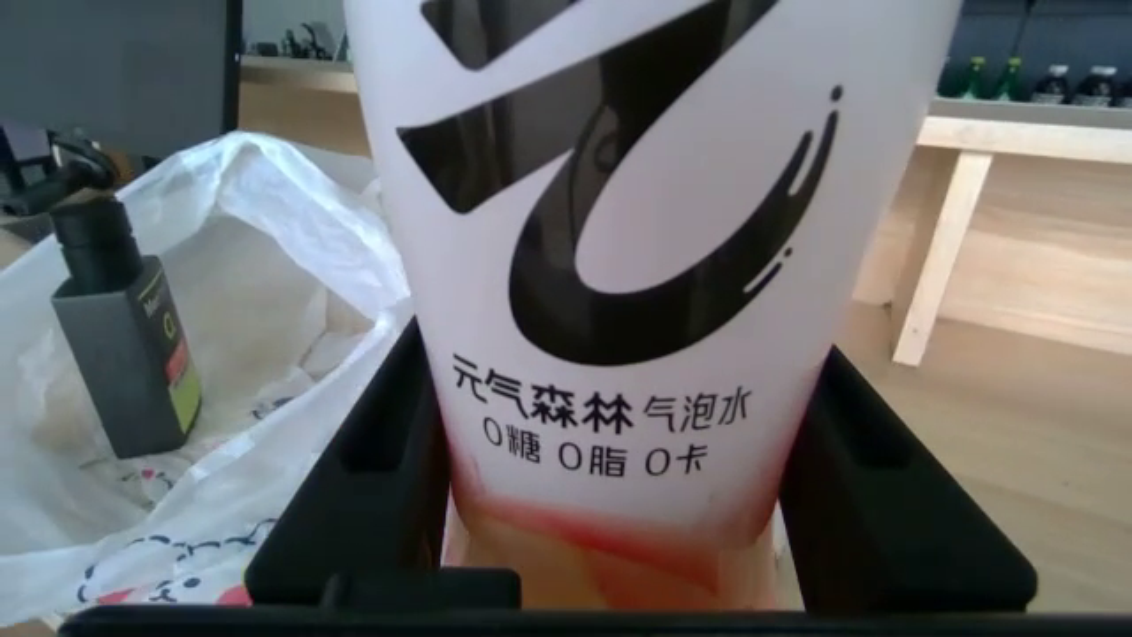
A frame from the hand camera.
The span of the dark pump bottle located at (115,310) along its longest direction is 5.4 inches.
